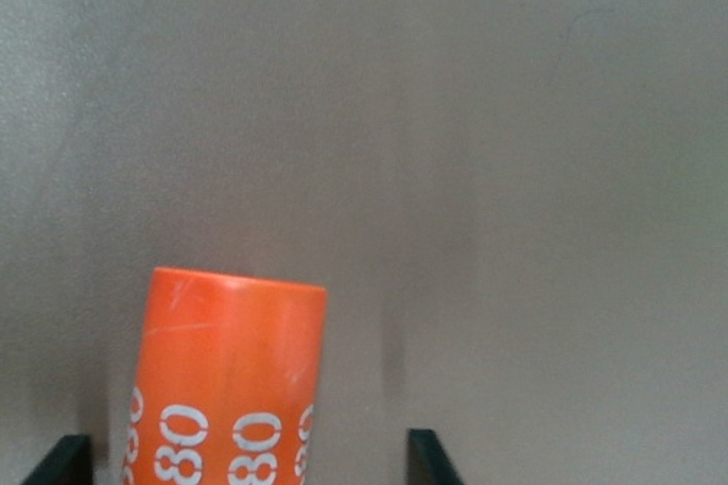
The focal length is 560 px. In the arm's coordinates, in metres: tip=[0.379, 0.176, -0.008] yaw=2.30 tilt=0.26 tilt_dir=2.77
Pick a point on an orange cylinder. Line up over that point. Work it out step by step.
Orange cylinder: pixel (223, 394)
Spot straight below the gripper: (252, 447)
Error right in the picture ≈ -0.012 m
Error up in the picture ≈ 0.026 m
Picture right, in the arm's axes = (cos(yaw), sin(yaw)) = (cos(2.30), sin(2.30)) = (-0.666, 0.746)
Picture up, in the arm's axes = (-sin(yaw), cos(yaw)) = (-0.746, -0.666)
Move = error right × picture right + error up × picture up = -0.012 × (-0.666, 0.746) + 0.026 × (-0.746, -0.666) = (-0.011, -0.026) m
Target = tip + move = (0.379, 0.176) + (-0.011, -0.026) = (0.368, 0.150) m
Distance to move = √((-0.011)² + (-0.026)²) = 0.028 m
Lined up before moving (within 0.02 m)? 0.028 ≥ 0.02, so no
